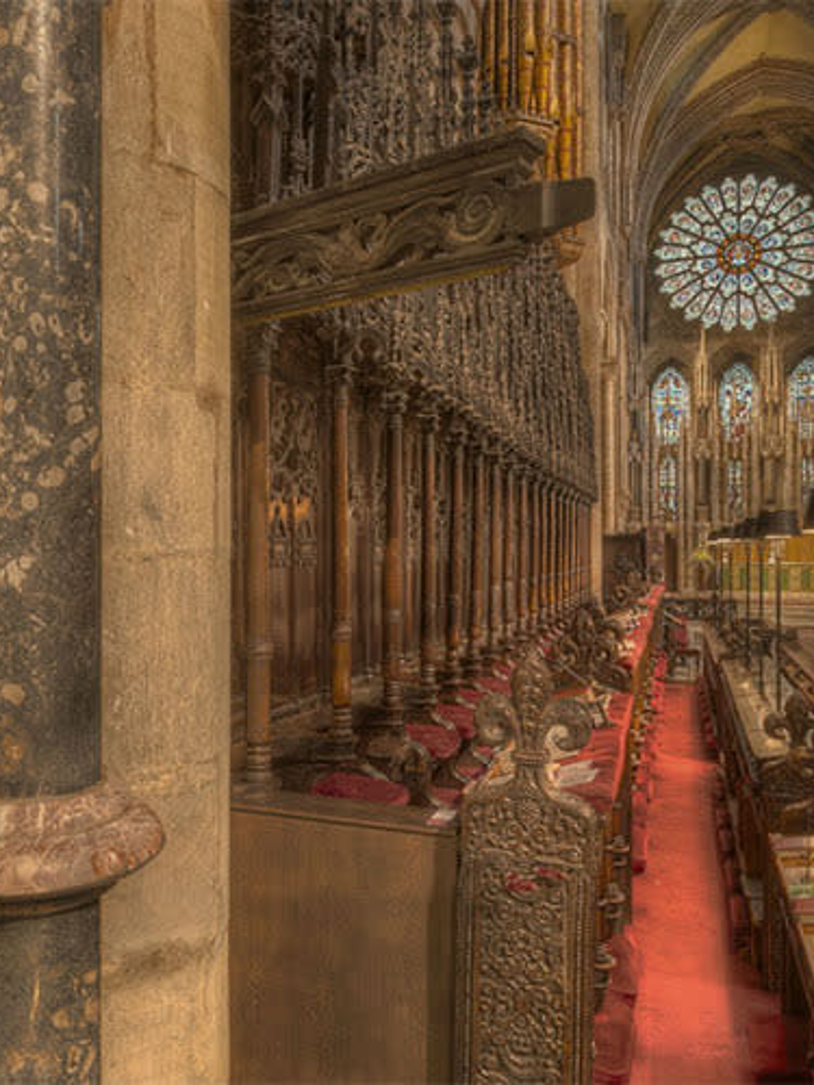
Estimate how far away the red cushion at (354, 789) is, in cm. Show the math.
Edge pixels: (314, 782), (408, 795)
True size ≈ 33.1 cm
Size in the image = sqrt((408 - 314)^2 + (795 - 782)^2) = 95 px
Focal length ≈ 850 px
Depth = focal length * true size / size in the image = 850 * 33.1 / 95 = 296.2 cm
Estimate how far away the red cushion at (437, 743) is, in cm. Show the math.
Edge pixels: (406, 729), (461, 740)
True size ≈ 25.9 cm
Size in the image = sqrt((461 - 406)^2 + (740 - 729)^2) = 56 px
Depth = focal length * true size / size in the image = 850 * 25.9 / 56 = 393.1 cm
